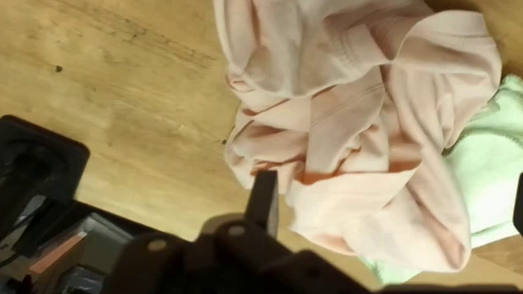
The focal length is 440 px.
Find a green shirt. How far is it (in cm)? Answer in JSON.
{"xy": [506, 166], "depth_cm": 32.8}
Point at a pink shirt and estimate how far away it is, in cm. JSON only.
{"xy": [342, 56], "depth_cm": 26.4}
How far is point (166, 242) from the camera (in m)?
0.108
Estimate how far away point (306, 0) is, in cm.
26.4
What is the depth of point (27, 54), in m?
0.334
